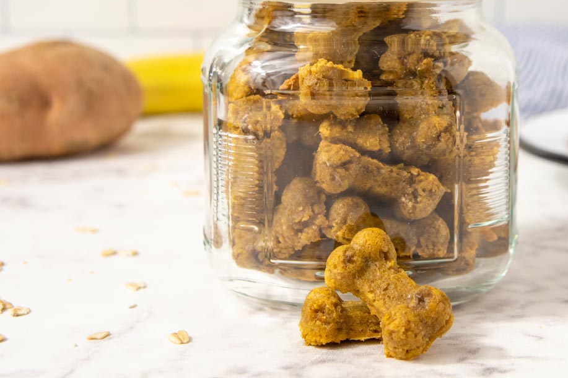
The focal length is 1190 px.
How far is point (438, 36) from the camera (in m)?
0.468
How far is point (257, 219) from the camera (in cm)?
47.3
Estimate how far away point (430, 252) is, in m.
0.467
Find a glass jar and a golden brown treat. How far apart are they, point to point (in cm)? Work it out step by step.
Glass jar: pixel (360, 114), depth ~ 45.3 cm
Golden brown treat: pixel (376, 180), depth ~ 45.5 cm
Difference in the image plane ~ 2.6 cm
Depth difference = 45.5 - 45.3 = 0.2 cm
Distance = sqrt(difference in the image plane**2 + depth difference**2) = sqrt(2.6**2 + 0.2**2) = 2.6 cm
